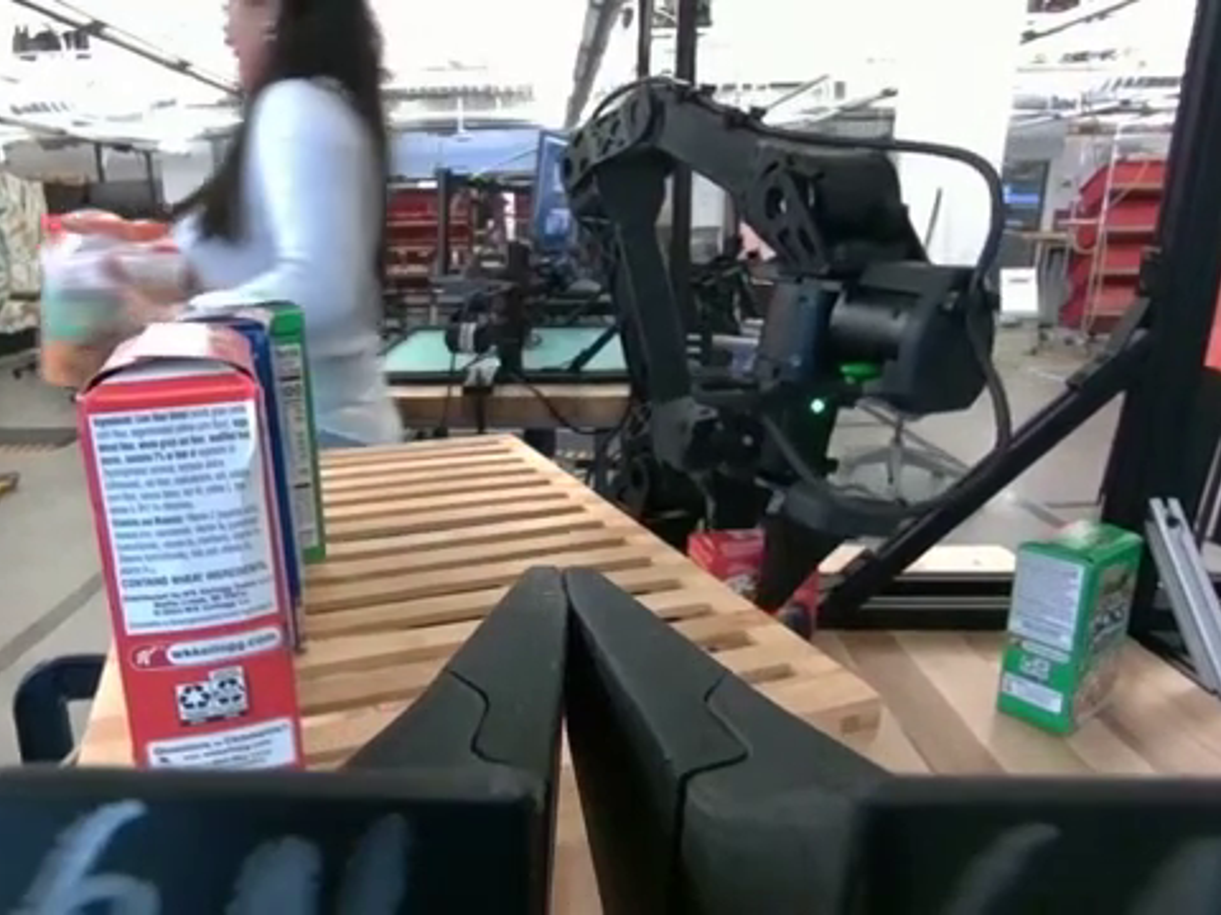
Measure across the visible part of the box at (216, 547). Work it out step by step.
Real size ≈ 4.1 cm
Edges: (101, 562), (281, 539)
Size in pixels = √((281 - 101)² + (562 - 539)²) = 181 px
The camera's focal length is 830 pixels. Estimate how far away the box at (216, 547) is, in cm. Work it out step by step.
Distance from the camera = focal length × real size / size in pixels = 830 × 4.1 / 181 = 18.8 cm
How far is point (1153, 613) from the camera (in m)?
0.627
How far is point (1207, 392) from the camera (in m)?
0.589
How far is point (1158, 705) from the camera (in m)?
0.545
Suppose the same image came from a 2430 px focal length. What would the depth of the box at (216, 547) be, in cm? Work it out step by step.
Distance from the camera = focal length × real size / size in pixels = 2430 × 4.1 / 181 = 55.0 cm
